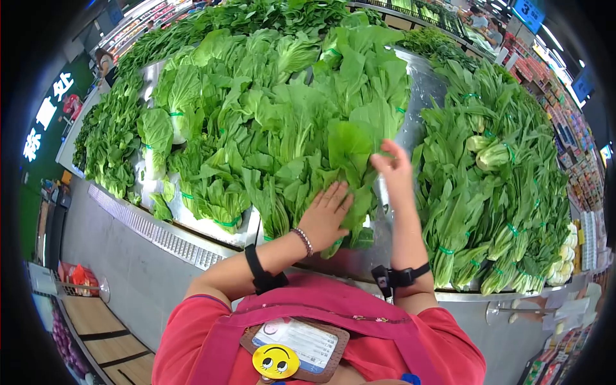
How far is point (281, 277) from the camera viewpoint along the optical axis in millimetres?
373

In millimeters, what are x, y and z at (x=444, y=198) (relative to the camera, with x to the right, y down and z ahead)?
(301, -13, 410)

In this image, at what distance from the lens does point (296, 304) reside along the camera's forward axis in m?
0.210

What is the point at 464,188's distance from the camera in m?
0.367

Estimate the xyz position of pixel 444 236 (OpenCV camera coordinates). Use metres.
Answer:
(0.317, 0.082, 0.426)

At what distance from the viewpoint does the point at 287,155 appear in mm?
412

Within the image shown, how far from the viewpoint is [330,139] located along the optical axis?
380 millimetres

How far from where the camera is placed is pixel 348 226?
0.440 meters

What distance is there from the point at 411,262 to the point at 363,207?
16.4cm

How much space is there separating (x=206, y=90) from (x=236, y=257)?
18.45 inches

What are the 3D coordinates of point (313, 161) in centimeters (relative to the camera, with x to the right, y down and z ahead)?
(-1.4, -8.8, 40.4)

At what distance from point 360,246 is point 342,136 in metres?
0.303

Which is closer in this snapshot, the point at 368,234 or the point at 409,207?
the point at 409,207

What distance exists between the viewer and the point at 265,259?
0.322 metres

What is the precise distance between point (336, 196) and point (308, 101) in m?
0.213

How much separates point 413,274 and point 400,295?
5.4cm

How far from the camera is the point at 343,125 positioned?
0.360 meters

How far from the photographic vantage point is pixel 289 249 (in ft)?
1.107

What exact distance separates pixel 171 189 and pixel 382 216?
0.708m
